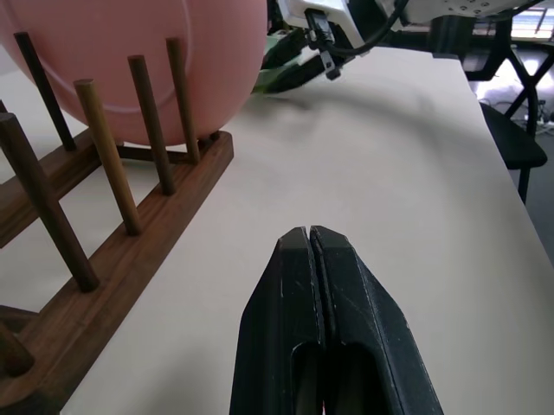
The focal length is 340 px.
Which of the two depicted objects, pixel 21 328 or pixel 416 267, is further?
pixel 416 267

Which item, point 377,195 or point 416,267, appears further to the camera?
point 377,195

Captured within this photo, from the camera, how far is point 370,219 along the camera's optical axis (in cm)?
21.7

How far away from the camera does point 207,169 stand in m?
0.236

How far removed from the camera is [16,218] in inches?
8.02

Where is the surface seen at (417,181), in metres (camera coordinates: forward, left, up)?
(0.253, -0.105, 0.020)

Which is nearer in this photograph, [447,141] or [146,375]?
[146,375]

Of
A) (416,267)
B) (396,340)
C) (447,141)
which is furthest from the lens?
(447,141)

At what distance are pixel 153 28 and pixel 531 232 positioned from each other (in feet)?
0.840

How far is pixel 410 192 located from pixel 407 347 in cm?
19.8

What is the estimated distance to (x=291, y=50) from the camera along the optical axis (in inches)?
13.60

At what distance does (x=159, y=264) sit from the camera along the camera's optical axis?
0.607ft

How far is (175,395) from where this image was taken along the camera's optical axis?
131 millimetres

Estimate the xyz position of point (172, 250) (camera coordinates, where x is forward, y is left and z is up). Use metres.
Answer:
(0.196, 0.060, -0.024)

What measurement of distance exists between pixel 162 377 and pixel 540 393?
0.150 meters

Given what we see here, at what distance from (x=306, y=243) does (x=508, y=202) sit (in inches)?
8.48

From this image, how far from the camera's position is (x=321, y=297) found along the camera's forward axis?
2.70 inches

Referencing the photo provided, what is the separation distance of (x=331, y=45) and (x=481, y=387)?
27.4cm

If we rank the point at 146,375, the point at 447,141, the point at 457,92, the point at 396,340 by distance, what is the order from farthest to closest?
the point at 457,92
the point at 447,141
the point at 146,375
the point at 396,340

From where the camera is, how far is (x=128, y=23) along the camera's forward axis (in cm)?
19.3

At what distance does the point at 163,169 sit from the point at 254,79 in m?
0.085

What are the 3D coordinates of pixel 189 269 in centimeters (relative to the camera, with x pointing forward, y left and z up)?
(18.4, 4.7, -3.3)

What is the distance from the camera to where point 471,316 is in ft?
0.528
